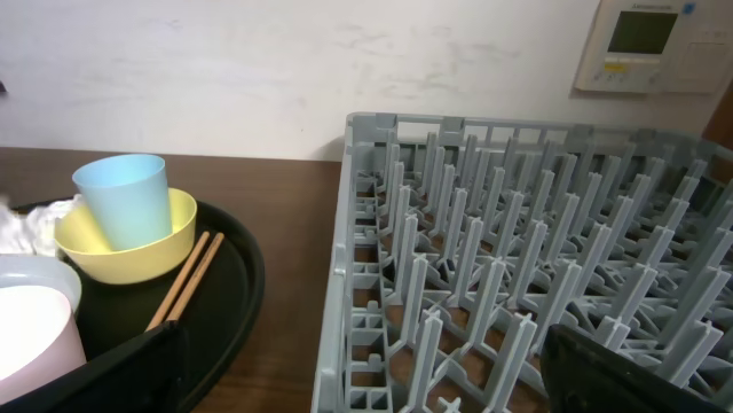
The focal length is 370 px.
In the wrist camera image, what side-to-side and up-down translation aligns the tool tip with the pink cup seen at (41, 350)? 164 millimeters left, 74 millimeters down
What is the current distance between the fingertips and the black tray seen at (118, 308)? 314 millimeters
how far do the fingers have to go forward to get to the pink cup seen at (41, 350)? 67 millimeters
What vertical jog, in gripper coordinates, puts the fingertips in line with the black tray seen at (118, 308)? 143 millimeters down
